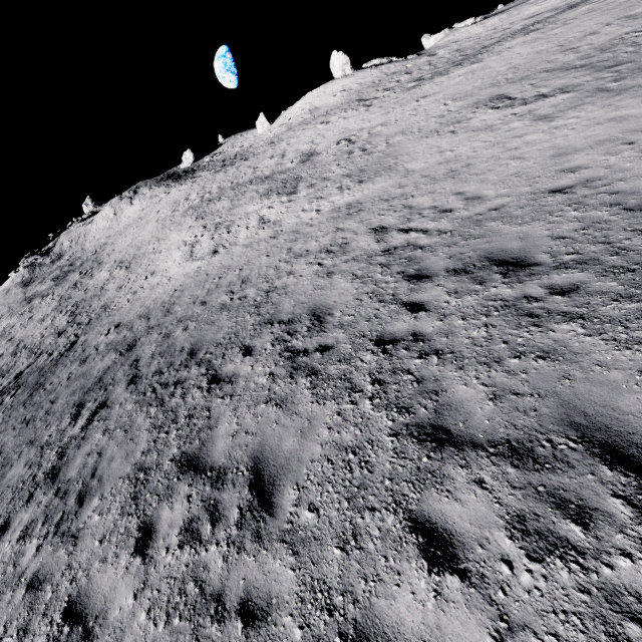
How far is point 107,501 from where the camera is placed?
567 centimetres

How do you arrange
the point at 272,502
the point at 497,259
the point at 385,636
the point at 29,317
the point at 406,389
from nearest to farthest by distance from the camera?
the point at 385,636 < the point at 272,502 < the point at 406,389 < the point at 497,259 < the point at 29,317

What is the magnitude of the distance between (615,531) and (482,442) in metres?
1.22

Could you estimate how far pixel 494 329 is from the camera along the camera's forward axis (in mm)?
4914

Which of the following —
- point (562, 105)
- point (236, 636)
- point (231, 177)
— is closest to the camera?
point (236, 636)

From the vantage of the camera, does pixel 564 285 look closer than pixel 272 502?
No

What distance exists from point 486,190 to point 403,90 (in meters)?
23.6

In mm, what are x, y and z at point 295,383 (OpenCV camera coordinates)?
(-480, 1176, 6020)

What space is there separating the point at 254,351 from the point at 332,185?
12.6m

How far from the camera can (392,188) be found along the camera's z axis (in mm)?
13125

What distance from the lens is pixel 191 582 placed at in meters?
3.82

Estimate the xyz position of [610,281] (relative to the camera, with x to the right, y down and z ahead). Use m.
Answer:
(4.21, -0.58, 4.67)

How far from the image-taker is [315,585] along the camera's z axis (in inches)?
127

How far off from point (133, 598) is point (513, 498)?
4.60 m

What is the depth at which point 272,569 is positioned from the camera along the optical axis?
3.53 m

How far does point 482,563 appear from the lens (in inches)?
110

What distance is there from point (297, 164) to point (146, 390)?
70.8 ft

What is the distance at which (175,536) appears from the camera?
14.4 ft

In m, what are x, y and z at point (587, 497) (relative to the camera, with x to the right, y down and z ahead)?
(2.35, 1.55, 2.83)

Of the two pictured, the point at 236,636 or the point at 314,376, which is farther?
the point at 314,376

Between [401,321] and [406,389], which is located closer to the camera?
[406,389]

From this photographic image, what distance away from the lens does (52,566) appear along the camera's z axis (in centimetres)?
500

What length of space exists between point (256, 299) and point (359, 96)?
3304 cm
